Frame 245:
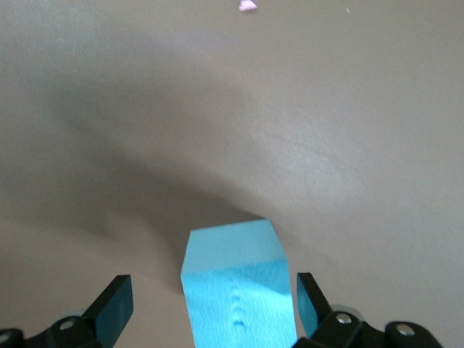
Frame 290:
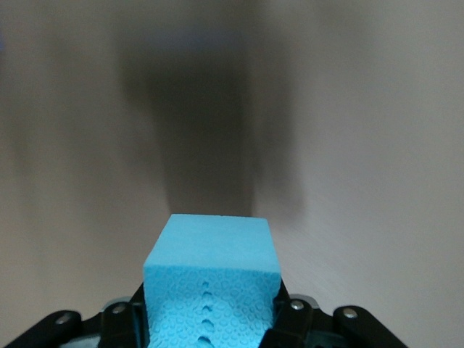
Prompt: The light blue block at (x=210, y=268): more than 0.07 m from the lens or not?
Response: Yes

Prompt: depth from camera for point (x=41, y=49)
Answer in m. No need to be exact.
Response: 0.23 m

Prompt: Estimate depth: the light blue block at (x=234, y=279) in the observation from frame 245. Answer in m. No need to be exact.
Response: 0.15 m

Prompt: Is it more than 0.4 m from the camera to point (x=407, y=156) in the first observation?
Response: No

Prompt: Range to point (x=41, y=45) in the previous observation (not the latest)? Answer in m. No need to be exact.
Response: 0.18 m

